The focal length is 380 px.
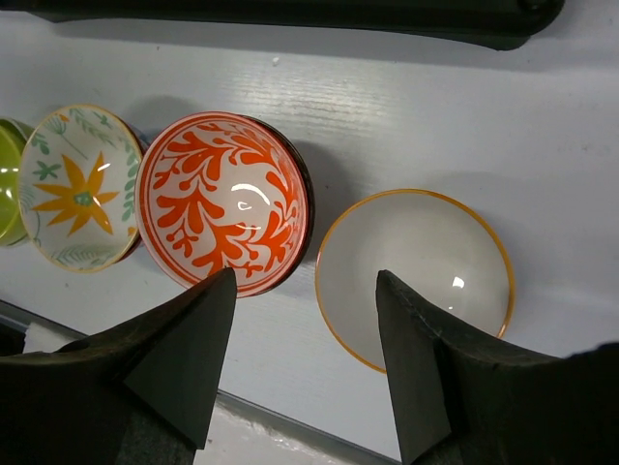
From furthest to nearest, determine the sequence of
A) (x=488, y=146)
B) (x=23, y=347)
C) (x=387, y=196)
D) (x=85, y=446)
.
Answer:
1. (x=23, y=347)
2. (x=488, y=146)
3. (x=387, y=196)
4. (x=85, y=446)

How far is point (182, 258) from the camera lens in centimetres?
25.5

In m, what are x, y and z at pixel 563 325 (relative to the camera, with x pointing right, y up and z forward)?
(0.156, -0.060, 0.238)

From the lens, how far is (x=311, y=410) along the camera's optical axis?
1.004ft

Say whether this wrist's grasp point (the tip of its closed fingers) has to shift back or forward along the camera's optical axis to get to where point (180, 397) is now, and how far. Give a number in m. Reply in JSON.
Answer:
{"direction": "back", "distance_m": 0.058}

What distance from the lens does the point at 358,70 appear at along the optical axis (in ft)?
0.851

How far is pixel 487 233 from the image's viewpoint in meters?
0.199

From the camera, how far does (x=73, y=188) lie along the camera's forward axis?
0.316 meters

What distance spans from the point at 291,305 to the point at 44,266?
279mm

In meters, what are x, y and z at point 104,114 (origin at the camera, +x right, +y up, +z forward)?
(-0.150, 0.082, 0.266)

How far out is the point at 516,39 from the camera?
0.212 meters

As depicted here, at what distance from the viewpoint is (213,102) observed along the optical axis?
30.0cm

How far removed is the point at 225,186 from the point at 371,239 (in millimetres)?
111

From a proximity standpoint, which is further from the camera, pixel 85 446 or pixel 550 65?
pixel 550 65

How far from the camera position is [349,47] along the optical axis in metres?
0.259

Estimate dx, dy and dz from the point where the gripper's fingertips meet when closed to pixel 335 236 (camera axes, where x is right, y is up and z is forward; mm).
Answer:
(16, 15, 83)

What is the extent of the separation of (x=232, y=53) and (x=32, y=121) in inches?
9.10

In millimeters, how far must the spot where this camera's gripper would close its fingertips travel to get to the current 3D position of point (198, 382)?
57

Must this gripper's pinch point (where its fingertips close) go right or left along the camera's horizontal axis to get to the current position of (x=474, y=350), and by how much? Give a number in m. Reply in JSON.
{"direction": "right", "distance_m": 0.036}

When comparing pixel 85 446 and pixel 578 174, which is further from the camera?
pixel 578 174

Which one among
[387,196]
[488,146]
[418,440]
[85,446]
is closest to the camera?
[85,446]

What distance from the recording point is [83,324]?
381 mm

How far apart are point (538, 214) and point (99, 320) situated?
391mm

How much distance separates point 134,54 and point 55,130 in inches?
3.59

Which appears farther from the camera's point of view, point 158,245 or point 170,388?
point 158,245

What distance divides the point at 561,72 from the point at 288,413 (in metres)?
0.310

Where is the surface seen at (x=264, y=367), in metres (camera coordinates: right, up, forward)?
(-0.044, -0.114, 0.315)
